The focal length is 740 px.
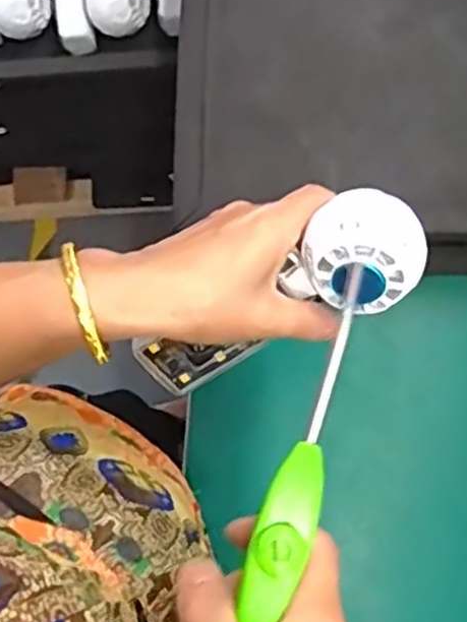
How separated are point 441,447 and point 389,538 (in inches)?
3.20

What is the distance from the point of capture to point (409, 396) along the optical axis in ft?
1.89

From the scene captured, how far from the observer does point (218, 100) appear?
530mm

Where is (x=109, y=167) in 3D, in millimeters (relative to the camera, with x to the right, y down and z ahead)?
(-213, -252, 1312)

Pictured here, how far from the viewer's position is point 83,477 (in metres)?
0.44

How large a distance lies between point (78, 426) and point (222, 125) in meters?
0.23

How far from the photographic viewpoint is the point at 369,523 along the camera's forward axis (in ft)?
1.86

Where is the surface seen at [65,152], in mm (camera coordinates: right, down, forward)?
(-276, -264, 1261)

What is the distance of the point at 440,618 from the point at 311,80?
0.41 m

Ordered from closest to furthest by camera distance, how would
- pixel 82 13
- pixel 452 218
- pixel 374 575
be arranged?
1. pixel 452 218
2. pixel 374 575
3. pixel 82 13

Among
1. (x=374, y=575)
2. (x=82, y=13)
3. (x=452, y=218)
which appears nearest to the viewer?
(x=452, y=218)

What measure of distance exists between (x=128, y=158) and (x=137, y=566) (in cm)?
98.9

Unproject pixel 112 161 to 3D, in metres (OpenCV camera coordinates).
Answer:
(-0.206, -0.260, 1.302)

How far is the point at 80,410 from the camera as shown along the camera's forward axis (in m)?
0.53

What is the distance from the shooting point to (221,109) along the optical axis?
1.739ft

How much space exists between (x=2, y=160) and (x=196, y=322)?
3.318 feet

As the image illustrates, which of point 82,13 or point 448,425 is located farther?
point 82,13

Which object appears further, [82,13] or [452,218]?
[82,13]

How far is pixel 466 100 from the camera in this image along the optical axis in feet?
1.68

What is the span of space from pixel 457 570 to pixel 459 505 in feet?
0.16

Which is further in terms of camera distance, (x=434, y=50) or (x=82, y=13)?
(x=82, y=13)

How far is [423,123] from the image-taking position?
51.6 centimetres
